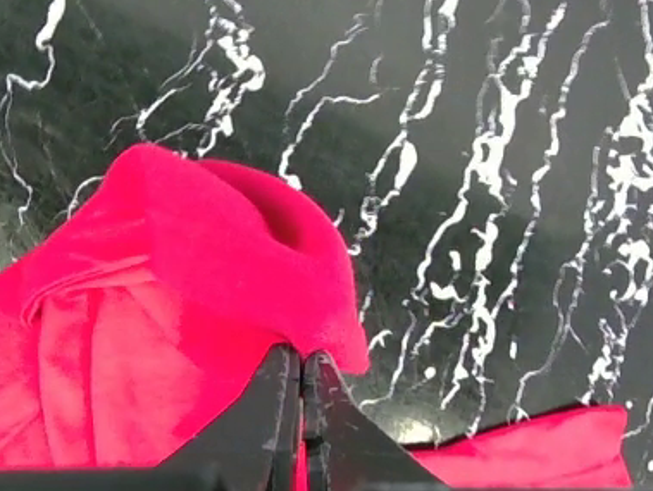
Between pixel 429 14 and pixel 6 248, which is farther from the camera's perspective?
pixel 429 14

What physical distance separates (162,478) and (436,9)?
401 millimetres

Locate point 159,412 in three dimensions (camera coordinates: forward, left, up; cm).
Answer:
(31.6, 8.0, -8.0)

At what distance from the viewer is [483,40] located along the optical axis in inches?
16.14

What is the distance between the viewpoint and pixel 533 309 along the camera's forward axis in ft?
1.376

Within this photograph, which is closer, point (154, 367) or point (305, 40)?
point (154, 367)

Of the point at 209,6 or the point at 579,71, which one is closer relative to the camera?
the point at 209,6

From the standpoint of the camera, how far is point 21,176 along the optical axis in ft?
1.035

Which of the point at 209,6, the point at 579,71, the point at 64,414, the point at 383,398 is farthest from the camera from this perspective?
the point at 579,71

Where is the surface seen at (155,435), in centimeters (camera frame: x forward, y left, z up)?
(31.5, 8.2, -9.1)

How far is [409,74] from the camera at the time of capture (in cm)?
39.2

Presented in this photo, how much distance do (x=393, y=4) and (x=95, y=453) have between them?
288 millimetres

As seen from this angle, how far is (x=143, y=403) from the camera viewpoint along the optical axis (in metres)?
0.313

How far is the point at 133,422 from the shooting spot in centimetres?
31.1

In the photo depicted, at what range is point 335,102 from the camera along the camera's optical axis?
375 mm

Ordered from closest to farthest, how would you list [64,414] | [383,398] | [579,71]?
[64,414] < [383,398] < [579,71]

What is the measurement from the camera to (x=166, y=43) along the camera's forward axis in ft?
1.121

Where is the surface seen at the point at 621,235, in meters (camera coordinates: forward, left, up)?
(0.446, -0.194, 0.006)

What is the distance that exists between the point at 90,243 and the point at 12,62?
0.096 meters

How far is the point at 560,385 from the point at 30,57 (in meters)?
0.357

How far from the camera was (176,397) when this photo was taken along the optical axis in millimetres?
319

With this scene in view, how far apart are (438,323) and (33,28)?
0.264 meters

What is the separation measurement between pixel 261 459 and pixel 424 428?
32.4 cm
